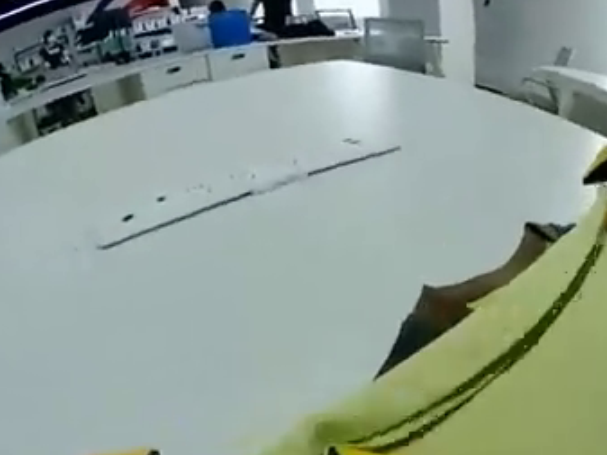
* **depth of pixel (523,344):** 0.5 feet
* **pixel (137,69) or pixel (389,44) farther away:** Pixel (389,44)
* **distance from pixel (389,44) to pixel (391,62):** 0.5 feet
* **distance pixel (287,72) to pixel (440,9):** 12.4 feet
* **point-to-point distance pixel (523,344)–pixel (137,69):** 7.2 feet
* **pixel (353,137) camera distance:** 1.3 feet
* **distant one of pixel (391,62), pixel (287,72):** Pixel (391,62)
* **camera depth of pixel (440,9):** 11.6 feet
